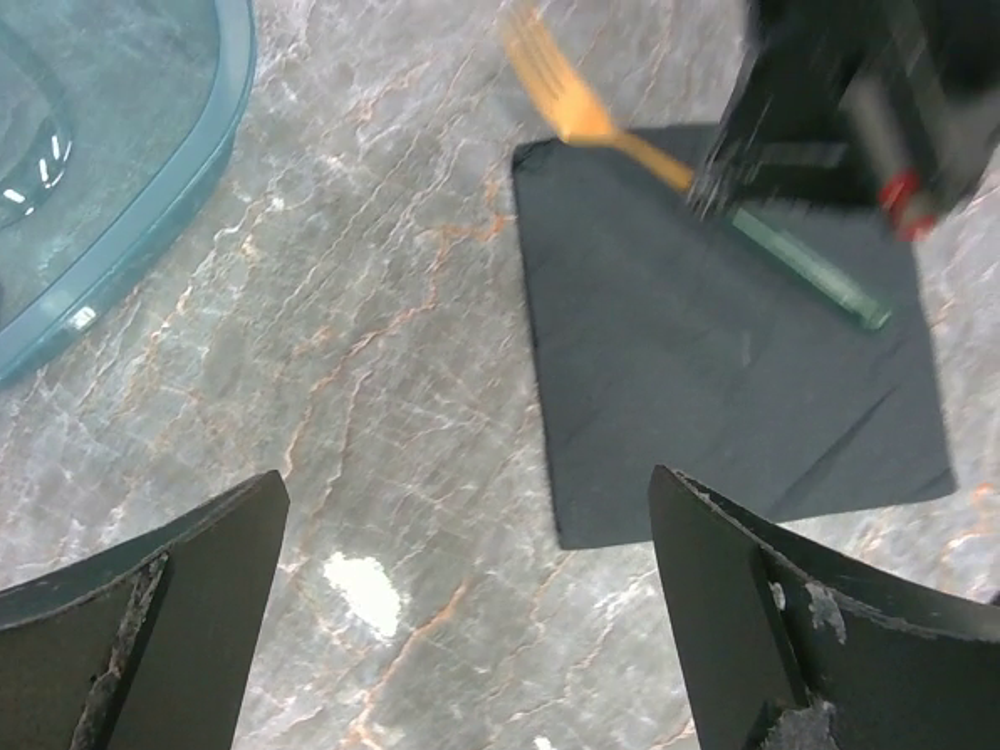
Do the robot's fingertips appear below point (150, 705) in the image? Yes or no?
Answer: no
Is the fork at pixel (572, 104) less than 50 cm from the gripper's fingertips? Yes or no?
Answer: yes
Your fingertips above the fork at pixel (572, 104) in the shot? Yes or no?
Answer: no
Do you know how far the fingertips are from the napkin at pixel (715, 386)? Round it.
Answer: 20 cm
